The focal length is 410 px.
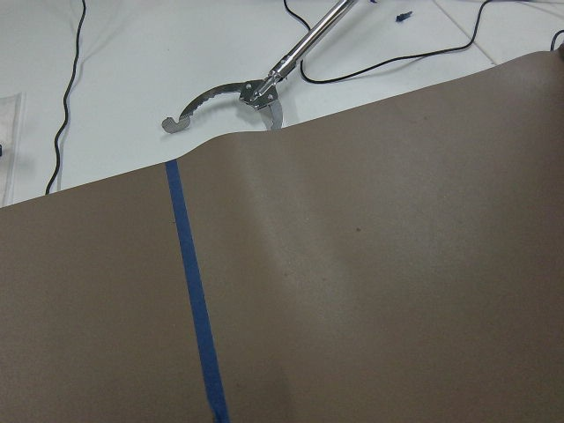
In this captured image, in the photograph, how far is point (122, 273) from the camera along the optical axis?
11.49 inches

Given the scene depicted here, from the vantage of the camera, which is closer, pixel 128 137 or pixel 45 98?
pixel 128 137

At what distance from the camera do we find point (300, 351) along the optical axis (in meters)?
0.251

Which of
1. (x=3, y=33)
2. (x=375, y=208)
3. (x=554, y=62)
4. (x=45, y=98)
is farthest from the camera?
(x=3, y=33)

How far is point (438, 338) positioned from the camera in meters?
0.247

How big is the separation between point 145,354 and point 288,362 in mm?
91

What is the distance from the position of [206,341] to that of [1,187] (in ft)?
1.266

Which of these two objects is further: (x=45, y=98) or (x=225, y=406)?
(x=45, y=98)

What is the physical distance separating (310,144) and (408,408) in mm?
206

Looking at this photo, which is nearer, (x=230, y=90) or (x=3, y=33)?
(x=230, y=90)

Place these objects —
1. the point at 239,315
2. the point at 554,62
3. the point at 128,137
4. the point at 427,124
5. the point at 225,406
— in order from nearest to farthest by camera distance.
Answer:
1. the point at 225,406
2. the point at 239,315
3. the point at 427,124
4. the point at 554,62
5. the point at 128,137

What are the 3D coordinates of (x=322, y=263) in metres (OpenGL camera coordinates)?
(0.027, -0.034, -0.281)

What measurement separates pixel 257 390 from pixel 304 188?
0.490ft

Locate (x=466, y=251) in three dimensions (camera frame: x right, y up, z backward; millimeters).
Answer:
(124, -25, -276)

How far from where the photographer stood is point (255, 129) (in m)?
0.504

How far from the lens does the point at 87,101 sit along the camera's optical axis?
1.842ft

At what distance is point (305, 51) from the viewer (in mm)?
535

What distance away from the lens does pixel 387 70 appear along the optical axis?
544mm

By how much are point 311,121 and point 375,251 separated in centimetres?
13.5

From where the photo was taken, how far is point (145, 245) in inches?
11.92

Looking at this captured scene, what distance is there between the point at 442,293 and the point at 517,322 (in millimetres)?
45

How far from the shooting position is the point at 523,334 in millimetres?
244

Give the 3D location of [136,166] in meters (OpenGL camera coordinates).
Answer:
(-0.175, 0.057, -0.489)
